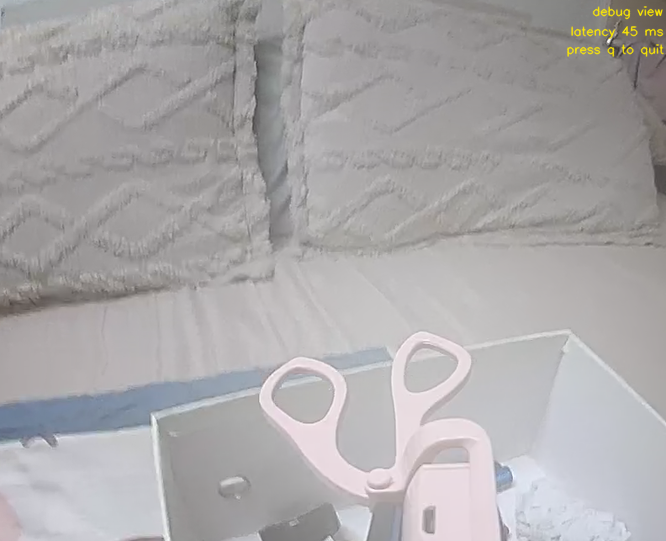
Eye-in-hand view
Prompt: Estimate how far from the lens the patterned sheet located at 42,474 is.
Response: approximately 302 mm

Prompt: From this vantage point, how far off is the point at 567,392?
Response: approximately 314 mm

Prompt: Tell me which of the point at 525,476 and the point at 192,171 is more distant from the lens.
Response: the point at 192,171

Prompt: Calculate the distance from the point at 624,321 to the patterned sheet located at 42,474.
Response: approximately 627 mm

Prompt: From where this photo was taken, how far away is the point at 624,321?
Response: approximately 561 mm

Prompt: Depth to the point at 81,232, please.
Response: approximately 575 mm

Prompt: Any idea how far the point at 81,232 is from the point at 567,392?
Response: approximately 547 mm

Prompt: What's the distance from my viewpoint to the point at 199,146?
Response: approximately 622 mm

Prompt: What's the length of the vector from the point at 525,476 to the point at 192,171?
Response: approximately 507 mm

